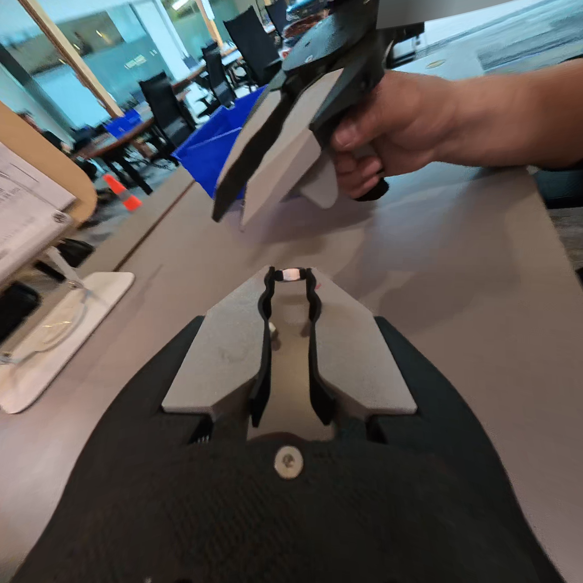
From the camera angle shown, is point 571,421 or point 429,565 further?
point 571,421

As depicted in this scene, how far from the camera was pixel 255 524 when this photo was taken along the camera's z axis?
42mm

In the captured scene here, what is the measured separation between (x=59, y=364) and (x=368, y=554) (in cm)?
43.0

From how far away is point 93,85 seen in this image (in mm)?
4396

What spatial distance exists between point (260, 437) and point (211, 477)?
0.146 metres

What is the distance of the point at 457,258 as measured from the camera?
205 mm

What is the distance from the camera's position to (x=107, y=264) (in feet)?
1.580

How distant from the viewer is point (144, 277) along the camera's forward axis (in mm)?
391

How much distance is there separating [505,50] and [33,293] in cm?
416.9

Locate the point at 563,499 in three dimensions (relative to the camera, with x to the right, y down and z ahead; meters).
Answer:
(0.122, 0.093, 0.110)

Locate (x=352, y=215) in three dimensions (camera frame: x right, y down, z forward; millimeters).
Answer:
(73, -91, 293)

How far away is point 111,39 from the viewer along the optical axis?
491.5 cm

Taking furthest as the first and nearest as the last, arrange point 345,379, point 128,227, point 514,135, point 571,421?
point 128,227, point 514,135, point 571,421, point 345,379

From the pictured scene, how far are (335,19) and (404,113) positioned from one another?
73 millimetres

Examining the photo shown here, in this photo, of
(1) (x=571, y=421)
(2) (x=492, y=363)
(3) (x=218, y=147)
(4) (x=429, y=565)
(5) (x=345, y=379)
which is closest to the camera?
(4) (x=429, y=565)

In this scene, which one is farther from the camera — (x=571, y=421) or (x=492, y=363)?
(x=492, y=363)

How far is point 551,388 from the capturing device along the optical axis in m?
0.134

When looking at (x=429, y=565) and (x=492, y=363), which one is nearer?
(x=429, y=565)

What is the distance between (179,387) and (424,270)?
20.7 cm

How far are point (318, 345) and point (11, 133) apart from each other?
0.435 metres

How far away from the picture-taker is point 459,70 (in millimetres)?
427

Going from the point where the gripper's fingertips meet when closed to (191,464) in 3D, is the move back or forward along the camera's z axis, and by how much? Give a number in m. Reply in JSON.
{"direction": "back", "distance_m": 0.103}

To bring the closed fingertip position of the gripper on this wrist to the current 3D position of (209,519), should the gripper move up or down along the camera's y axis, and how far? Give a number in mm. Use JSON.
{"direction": "down", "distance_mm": 54}

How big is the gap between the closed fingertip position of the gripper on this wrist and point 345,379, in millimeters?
92

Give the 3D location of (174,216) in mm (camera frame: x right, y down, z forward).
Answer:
(-243, -155, 507)

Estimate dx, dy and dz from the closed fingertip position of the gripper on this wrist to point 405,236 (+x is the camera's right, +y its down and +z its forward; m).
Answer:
(0.112, -0.039, 0.088)

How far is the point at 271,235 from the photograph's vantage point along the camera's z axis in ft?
1.084
